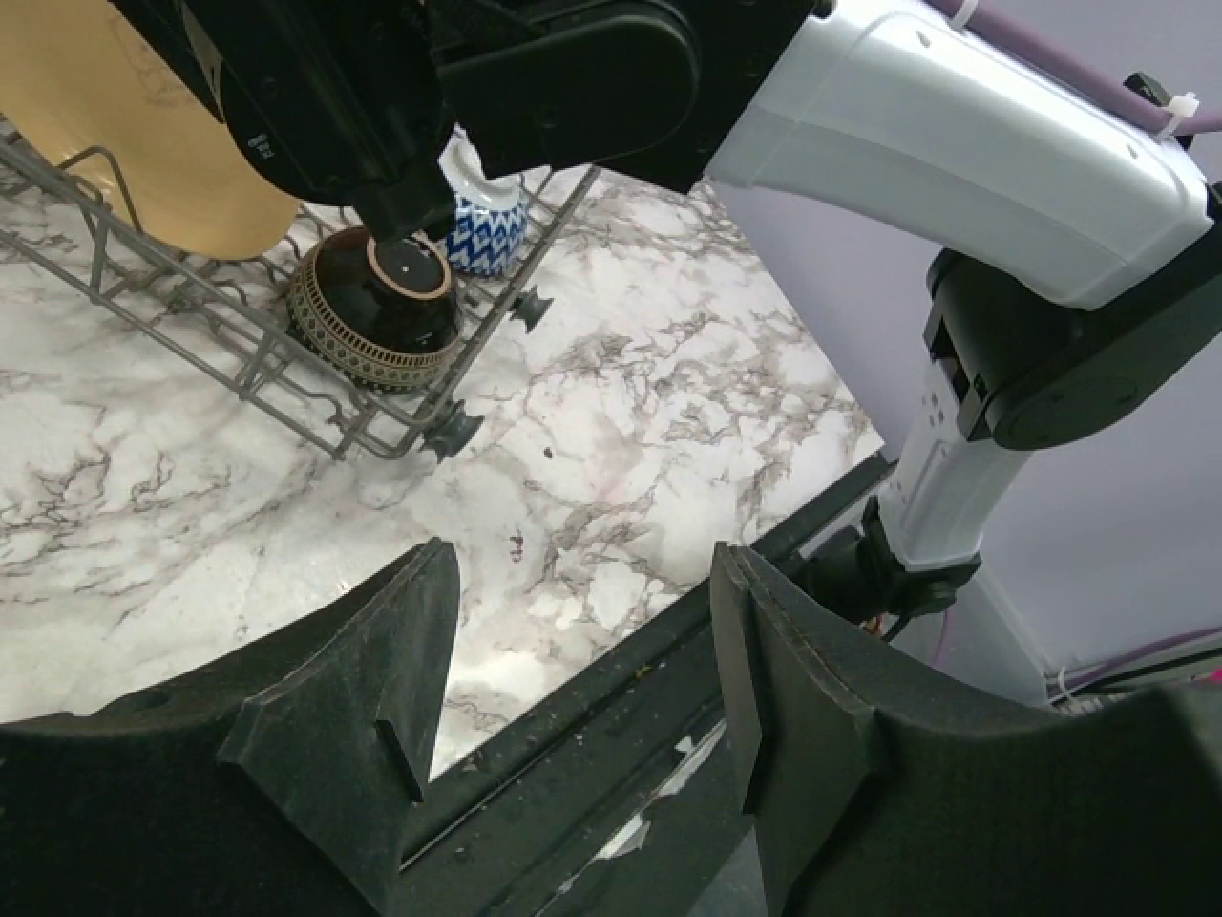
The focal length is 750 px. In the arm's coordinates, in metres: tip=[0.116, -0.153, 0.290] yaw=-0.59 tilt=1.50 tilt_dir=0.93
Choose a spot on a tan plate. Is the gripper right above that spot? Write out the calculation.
Tan plate: pixel (83, 81)
Going straight down, the gripper lands at: (253, 799)
Gap right in the picture ≈ -0.185 m
Gap up in the picture ≈ 0.320 m
Picture right, in the arm's axes = (cos(yaw), sin(yaw)) = (cos(-0.59), sin(-0.59)) = (0.831, -0.556)
Picture up, in the arm's axes = (-sin(yaw), cos(yaw)) = (0.556, 0.831)
Move = gap right × picture right + gap up × picture up = -0.185 × (0.831, -0.556) + 0.320 × (0.556, 0.831) = (0.024, 0.369) m
Goal = tip + move = (0.116, -0.153) + (0.024, 0.369) = (0.140, 0.216) m
Length of the move = √(0.024² + 0.369²) = 0.370 m
Lined up (within 0.02 m)? 0.370 ≥ 0.02, so no
